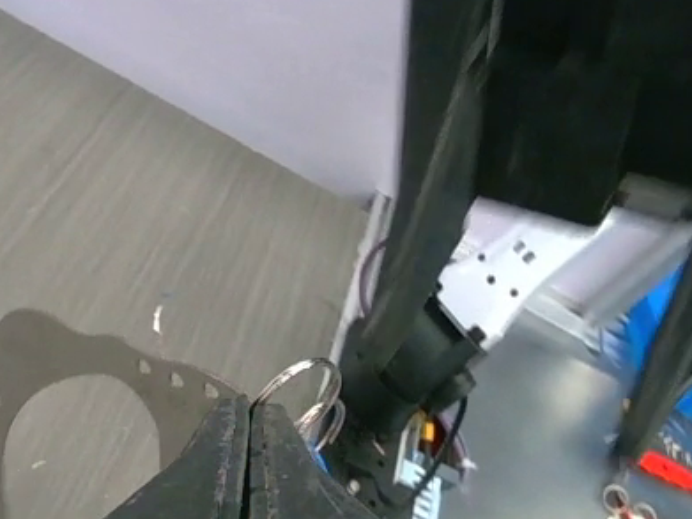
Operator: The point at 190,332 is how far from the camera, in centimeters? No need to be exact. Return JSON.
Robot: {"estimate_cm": 64}
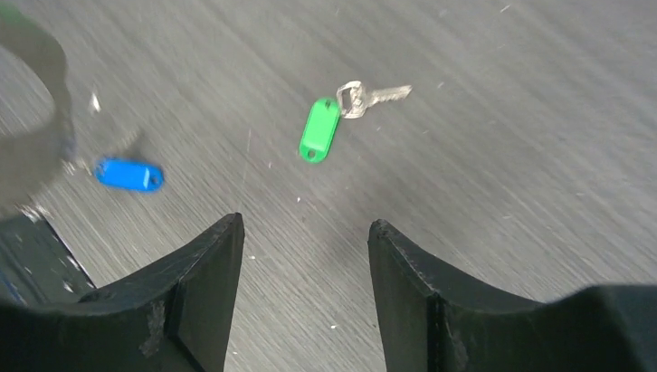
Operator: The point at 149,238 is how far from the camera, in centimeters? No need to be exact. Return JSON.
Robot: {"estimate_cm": 31}
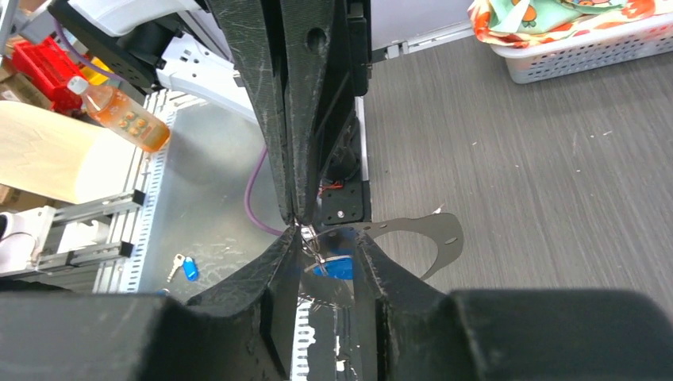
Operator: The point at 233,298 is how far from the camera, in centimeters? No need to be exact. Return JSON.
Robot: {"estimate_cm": 7}
